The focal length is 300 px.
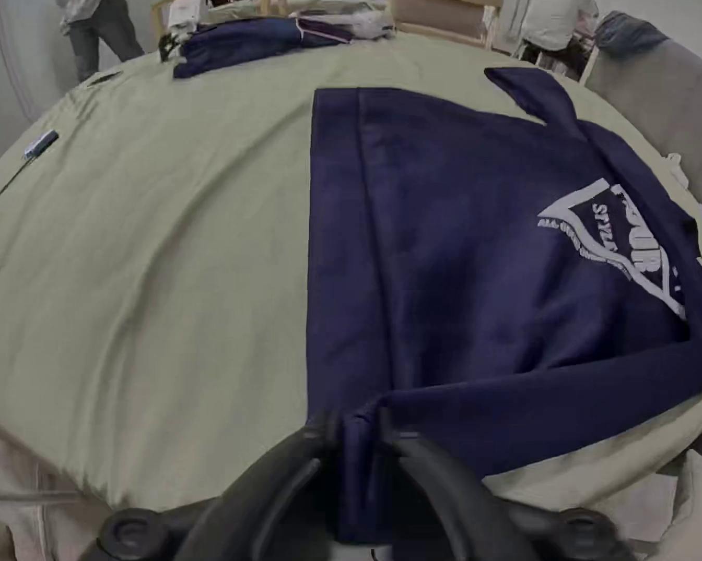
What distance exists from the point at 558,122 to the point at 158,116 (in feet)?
2.028

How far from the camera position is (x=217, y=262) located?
0.196 m

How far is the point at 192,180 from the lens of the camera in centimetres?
24.2

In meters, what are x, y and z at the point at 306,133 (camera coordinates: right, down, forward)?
(-0.047, -0.155, 0.288)

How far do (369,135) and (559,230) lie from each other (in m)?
0.181

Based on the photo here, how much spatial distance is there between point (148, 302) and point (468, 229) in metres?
0.231

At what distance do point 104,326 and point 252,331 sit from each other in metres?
0.115

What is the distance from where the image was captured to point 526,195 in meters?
0.215

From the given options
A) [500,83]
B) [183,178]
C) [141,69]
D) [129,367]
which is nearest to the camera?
[129,367]

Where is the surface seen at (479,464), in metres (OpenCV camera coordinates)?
(0.059, 0.085, 0.111)

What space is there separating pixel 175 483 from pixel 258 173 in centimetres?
24.5

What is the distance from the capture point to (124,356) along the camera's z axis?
15.3 cm

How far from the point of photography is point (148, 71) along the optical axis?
52.5 centimetres

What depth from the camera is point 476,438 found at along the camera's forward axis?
4.39 inches

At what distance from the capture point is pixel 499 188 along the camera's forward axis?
218 mm

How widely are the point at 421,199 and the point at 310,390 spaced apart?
0.149 meters

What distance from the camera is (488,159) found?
9.43 inches

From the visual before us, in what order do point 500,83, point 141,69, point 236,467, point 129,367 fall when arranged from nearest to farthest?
point 236,467
point 129,367
point 500,83
point 141,69

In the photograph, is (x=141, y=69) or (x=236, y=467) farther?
(x=141, y=69)

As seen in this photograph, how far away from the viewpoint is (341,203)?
0.223 m

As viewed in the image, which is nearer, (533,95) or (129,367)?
(129,367)

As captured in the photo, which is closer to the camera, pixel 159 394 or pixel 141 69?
pixel 159 394

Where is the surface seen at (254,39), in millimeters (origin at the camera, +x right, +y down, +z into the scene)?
(-195, -480, 446)
